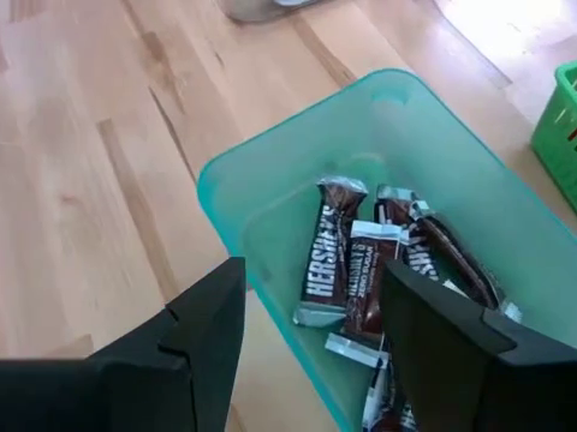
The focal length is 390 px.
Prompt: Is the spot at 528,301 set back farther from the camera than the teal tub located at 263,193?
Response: no

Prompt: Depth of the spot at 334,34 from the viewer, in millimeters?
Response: 298

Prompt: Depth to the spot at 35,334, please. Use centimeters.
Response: 21.3

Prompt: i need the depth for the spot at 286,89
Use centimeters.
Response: 27.8

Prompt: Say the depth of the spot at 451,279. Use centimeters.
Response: 20.9

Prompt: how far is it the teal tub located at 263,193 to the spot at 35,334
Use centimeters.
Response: 15.0

